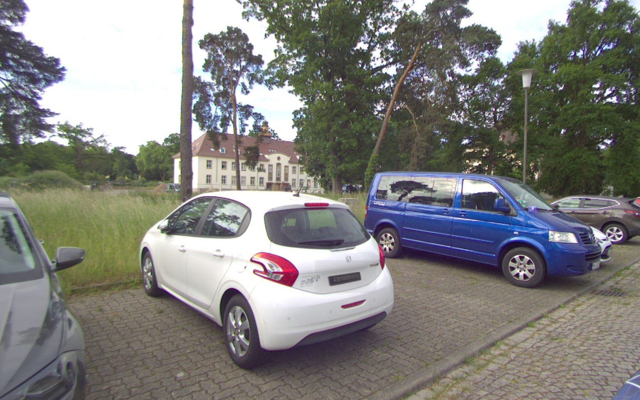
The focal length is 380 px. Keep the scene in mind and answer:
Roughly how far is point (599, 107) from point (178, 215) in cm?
5217

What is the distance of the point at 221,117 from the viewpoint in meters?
50.7

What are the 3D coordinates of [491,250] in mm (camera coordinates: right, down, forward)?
(3170, 883, 6966)

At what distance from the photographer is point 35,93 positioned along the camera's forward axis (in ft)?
125

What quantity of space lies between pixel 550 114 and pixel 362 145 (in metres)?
28.7

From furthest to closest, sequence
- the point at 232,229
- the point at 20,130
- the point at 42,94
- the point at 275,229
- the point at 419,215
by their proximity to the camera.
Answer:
the point at 42,94 → the point at 20,130 → the point at 419,215 → the point at 232,229 → the point at 275,229

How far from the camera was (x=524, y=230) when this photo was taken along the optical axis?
652 centimetres

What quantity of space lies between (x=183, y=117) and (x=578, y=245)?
550 inches

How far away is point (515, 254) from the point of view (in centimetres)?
666

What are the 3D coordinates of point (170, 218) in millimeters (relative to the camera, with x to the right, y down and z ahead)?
(-1890, 223, 4888)

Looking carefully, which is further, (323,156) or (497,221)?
(323,156)

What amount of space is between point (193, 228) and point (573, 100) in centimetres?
6209

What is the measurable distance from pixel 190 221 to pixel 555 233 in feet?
17.8

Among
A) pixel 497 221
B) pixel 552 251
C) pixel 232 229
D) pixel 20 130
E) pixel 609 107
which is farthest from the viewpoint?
pixel 609 107

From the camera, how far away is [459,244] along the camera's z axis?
7.41m

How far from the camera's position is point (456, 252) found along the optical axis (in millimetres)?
7476

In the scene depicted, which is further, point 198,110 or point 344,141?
point 198,110

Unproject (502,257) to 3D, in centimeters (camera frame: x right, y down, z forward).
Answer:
(332, 101, 687)

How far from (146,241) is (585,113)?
52245 millimetres

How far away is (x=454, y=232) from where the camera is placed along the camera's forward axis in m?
7.46

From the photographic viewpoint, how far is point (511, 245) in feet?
22.7

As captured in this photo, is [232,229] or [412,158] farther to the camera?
[412,158]

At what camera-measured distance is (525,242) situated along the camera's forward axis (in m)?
6.84
